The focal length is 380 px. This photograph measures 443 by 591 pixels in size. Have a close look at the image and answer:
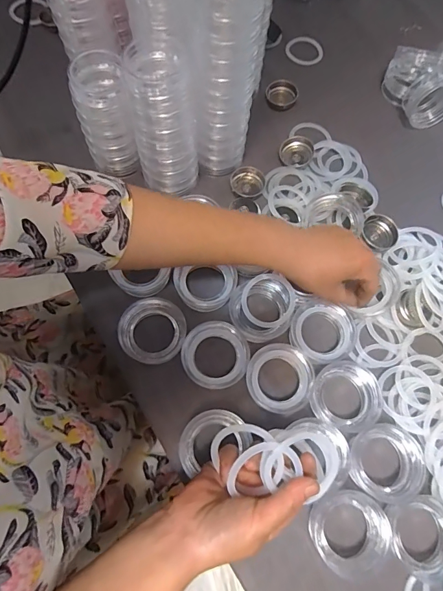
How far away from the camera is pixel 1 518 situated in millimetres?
231

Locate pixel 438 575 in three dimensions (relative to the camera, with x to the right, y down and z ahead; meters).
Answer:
(0.195, 0.252, 0.345)

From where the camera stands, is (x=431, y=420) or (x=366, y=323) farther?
(x=366, y=323)

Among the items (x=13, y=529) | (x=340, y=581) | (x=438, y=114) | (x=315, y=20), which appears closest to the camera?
(x=13, y=529)

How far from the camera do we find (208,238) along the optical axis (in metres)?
0.315

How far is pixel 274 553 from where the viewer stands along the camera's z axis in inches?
14.20

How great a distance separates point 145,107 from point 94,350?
14.57 inches

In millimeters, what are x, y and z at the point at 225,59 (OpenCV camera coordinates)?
(3, -216, 353)

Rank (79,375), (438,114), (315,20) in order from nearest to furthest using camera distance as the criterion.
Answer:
(79,375) → (438,114) → (315,20)

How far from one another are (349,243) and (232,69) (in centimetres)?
19.7

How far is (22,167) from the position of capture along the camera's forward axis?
0.262m

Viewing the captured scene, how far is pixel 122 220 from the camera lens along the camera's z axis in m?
0.293

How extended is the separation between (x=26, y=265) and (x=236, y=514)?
235mm

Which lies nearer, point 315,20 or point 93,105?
point 93,105

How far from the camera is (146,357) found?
15.98 inches

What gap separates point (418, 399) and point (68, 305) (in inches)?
19.30

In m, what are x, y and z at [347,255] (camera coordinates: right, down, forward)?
(0.112, -0.035, 0.342)

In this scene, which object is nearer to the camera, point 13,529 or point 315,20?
point 13,529

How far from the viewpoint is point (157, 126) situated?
378 millimetres

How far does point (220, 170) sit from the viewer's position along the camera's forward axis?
19.75 inches

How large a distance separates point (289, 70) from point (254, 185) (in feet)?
0.771

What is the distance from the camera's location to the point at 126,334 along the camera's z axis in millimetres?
400

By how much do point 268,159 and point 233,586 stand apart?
2.299ft
